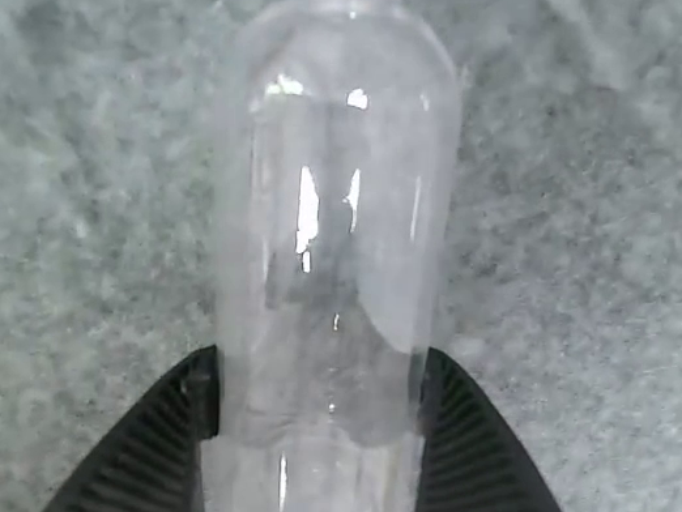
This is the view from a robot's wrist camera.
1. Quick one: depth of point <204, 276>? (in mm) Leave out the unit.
134
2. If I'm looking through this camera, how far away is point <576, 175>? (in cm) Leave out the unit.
14.0
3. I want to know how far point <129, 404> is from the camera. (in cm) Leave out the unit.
13.9
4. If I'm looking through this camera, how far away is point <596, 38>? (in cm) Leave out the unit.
13.3
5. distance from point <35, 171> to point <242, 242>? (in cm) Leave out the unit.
4.5
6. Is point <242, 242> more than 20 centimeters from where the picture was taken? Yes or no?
no
